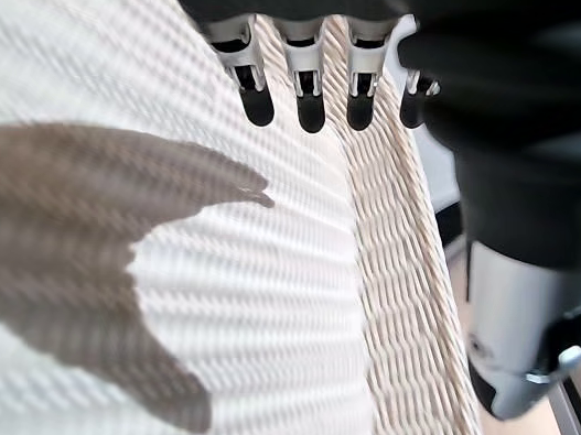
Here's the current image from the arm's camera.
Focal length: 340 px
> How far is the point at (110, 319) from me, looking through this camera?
11.3 cm.
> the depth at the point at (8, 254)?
9.9 cm.
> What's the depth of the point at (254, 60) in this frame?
11.3 cm.
